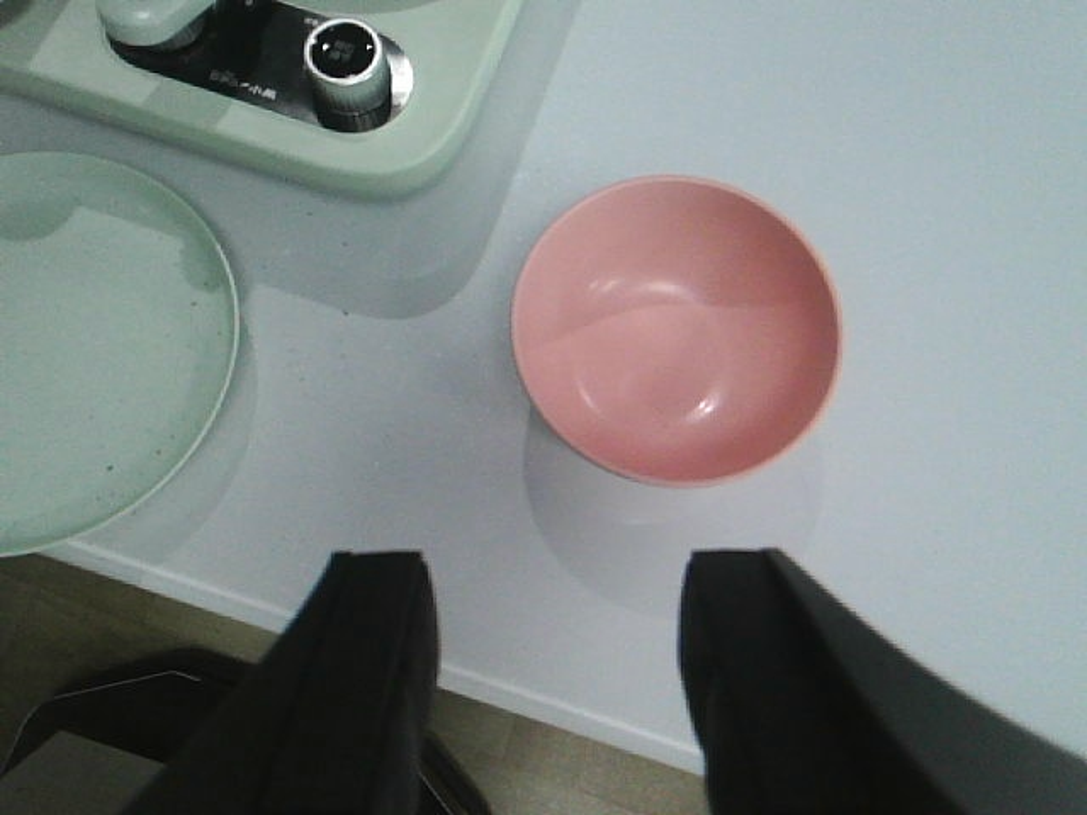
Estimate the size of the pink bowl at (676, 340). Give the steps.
True size ≈ 13.2 cm
Opposite edges: (528, 392), (821, 266)
Size in pixels = √((821 - 528)² + (392 - 266)²) = 319 px
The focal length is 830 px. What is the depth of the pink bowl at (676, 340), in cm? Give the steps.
Depth = focal length × true size / size in pixels = 830 × 13.2 / 319 = 34.3 cm
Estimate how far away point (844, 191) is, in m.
0.424
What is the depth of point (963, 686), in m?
0.359
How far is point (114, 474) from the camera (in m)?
0.365
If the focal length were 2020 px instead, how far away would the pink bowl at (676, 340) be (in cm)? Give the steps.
Depth = focal length × true size / size in pixels = 2020 × 13.2 / 319 = 83.6 cm
